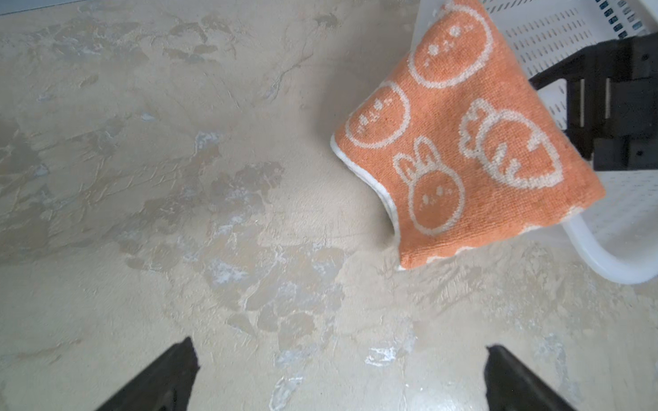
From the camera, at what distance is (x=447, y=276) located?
26.2 cm

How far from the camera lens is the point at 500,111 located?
176mm

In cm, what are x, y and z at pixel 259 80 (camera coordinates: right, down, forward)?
(-6.3, -10.6, 26.8)

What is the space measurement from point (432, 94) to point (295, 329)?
18.9 centimetres

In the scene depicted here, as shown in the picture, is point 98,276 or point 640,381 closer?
point 98,276

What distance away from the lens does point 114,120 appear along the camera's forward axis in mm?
238

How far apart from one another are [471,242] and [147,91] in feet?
0.89

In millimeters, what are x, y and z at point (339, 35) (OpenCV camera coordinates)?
(11, -160, 295)

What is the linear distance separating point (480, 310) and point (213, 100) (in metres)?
0.29

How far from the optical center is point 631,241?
0.20 metres

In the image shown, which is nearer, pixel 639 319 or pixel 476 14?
pixel 476 14

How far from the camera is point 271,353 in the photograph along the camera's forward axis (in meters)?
0.22

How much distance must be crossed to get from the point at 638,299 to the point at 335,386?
31.7 centimetres

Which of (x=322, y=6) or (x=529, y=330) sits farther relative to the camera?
(x=322, y=6)

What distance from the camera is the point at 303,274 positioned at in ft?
0.79

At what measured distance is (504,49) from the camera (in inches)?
6.92

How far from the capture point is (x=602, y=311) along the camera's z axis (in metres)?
0.28
